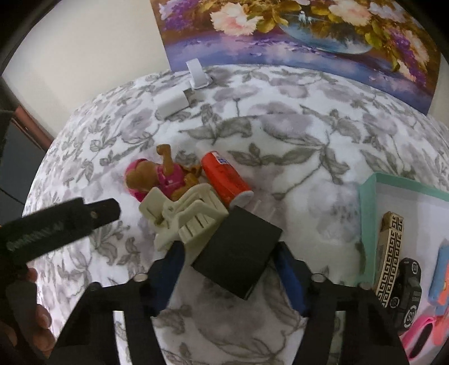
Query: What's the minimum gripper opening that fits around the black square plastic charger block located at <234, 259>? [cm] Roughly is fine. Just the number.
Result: 4
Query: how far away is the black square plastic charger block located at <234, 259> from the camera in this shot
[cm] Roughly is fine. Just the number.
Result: 10
